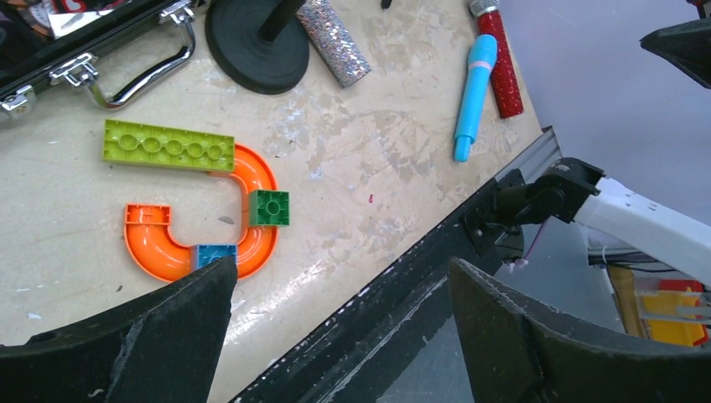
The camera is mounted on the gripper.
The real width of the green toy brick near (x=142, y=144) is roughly 3.4cm.
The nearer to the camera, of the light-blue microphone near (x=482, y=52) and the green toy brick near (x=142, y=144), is the green toy brick.
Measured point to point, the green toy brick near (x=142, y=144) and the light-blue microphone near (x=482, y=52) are 52.6cm apart.
